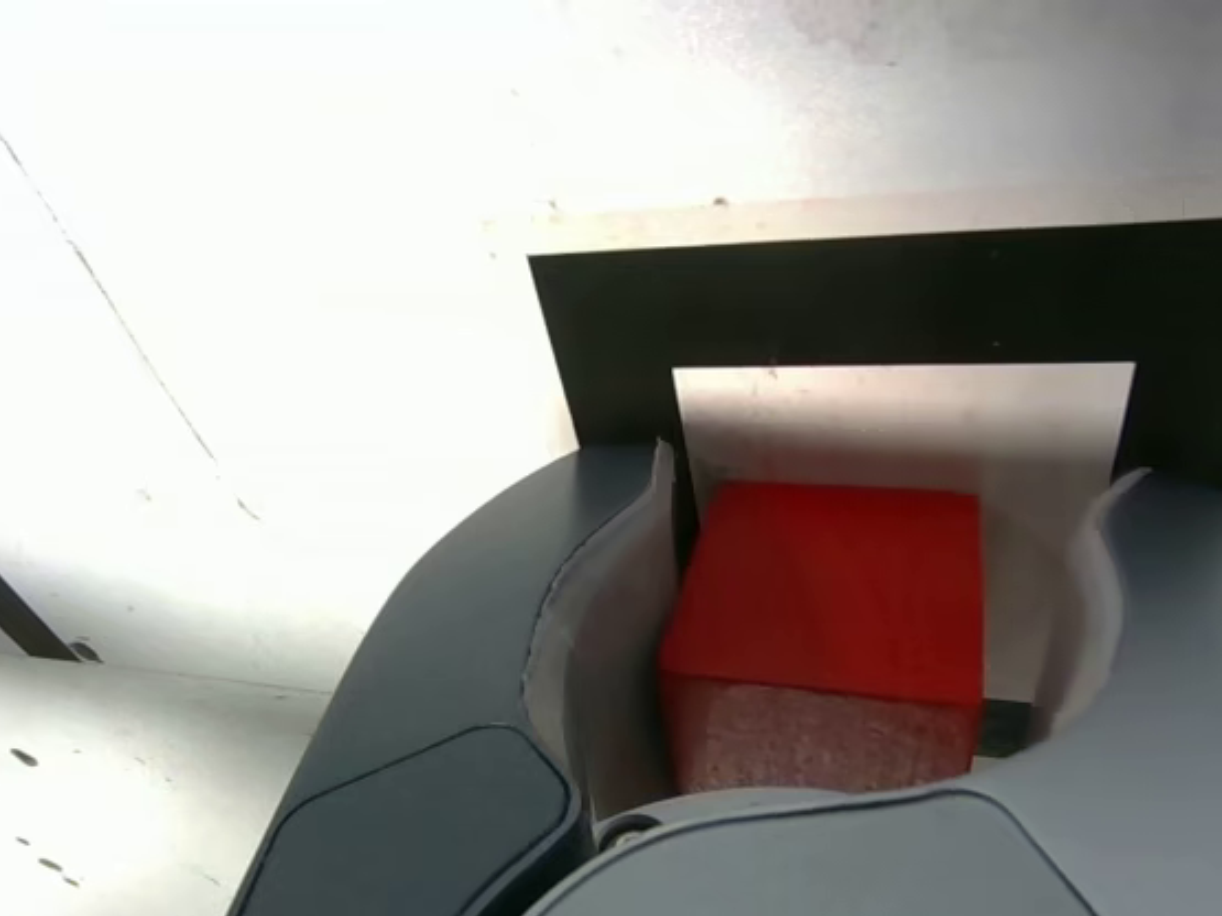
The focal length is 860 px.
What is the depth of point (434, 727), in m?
0.077
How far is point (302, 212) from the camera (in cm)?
12.5
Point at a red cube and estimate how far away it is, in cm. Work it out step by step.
Pixel: (824, 644)
Edges: (665, 638), (982, 634)
Apparent span = sqrt((982 - 665)^2 + (638 - 634)^2) = 317 px
Real span ≈ 4.0 cm
Depth = focal length * real span / apparent span = 860 * 4.0 / 317 = 10.9 cm
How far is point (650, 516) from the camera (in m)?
0.108
